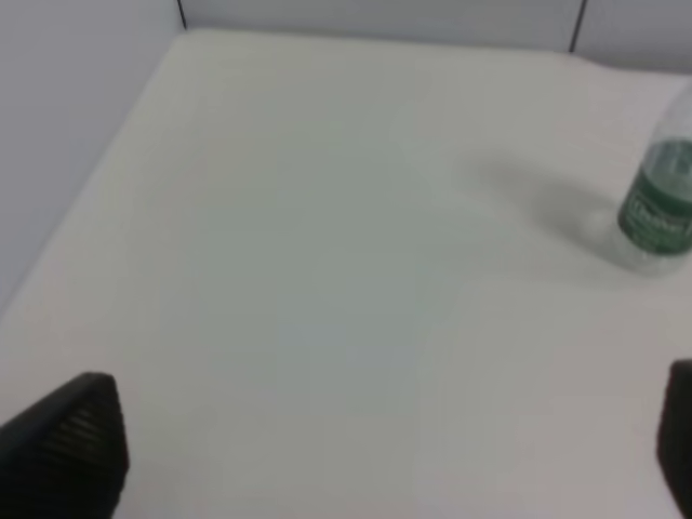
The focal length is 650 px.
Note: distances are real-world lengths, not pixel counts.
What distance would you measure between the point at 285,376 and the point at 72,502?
293mm

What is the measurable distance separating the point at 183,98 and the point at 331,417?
361 mm

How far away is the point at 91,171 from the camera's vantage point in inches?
20.99

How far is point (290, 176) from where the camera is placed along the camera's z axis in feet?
1.740

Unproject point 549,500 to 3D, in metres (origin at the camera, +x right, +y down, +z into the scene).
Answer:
(0.104, 0.125, 0.350)

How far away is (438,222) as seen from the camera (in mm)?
494

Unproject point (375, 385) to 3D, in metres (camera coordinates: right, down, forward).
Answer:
(0.014, 0.074, 0.398)

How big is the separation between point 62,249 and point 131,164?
10.0 centimetres

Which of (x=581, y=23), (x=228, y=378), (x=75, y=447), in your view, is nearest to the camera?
(x=75, y=447)

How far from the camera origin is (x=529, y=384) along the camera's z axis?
40.0 cm

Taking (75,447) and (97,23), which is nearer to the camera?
(75,447)

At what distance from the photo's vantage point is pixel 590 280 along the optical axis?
457 millimetres

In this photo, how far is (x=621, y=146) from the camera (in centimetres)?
55.5

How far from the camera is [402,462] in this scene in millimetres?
364

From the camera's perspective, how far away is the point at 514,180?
0.525 m

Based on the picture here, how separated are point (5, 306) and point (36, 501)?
385mm

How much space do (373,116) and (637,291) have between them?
0.269m

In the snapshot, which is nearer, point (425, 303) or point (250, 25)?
point (425, 303)

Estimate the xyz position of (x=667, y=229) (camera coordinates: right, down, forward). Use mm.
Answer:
(200, -21, 420)

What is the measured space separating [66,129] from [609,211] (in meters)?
0.416

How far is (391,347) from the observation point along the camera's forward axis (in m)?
0.418

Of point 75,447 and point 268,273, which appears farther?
point 268,273

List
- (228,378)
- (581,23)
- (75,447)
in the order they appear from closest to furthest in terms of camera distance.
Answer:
1. (75,447)
2. (228,378)
3. (581,23)
